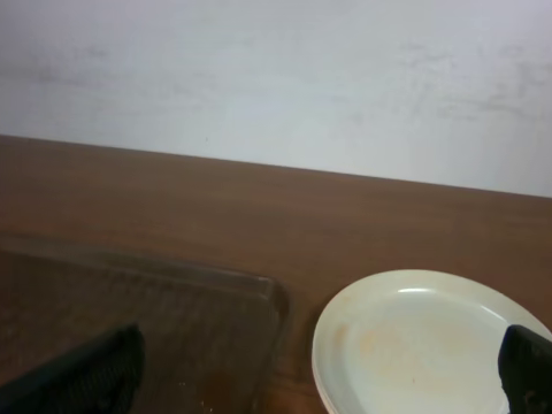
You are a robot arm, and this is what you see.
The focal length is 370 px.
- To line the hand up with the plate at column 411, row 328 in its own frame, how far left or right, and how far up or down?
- It's 7.8 centimetres to the right and 16.1 centimetres down in the gripper's frame.
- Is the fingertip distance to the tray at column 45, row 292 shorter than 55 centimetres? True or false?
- true
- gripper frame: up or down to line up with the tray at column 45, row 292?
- In the gripper's frame, pointing straight at the tray at column 45, row 292 requires the gripper to move down.
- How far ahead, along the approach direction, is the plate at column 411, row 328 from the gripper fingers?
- It's 17.9 centimetres.
